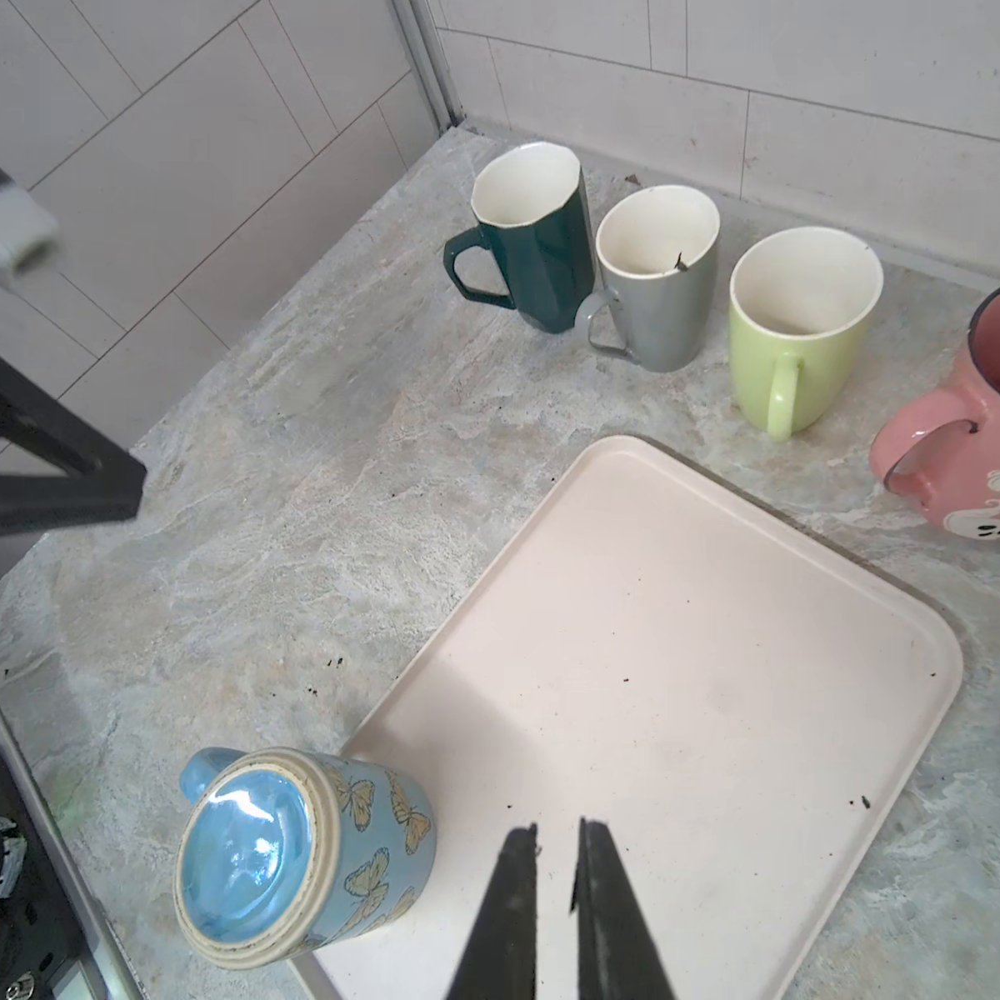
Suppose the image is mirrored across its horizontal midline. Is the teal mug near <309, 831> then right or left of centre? left
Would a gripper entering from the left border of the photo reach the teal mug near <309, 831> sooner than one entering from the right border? yes
